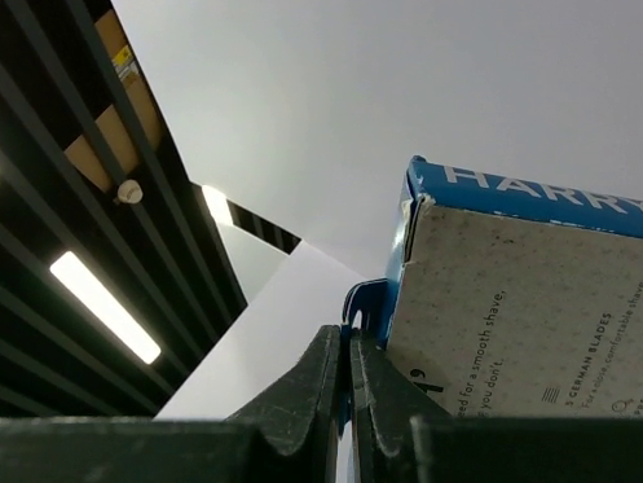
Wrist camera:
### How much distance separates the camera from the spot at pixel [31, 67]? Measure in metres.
around 1.72 m

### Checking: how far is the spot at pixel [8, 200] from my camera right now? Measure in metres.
around 1.87 m

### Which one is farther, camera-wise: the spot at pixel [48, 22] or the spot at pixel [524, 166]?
the spot at pixel [48, 22]

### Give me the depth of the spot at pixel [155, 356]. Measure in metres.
around 3.24 m

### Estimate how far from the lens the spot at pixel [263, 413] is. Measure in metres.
around 0.08 m

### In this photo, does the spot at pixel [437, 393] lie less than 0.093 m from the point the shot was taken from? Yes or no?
no

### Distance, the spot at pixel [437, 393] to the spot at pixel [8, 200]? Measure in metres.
around 2.09 m

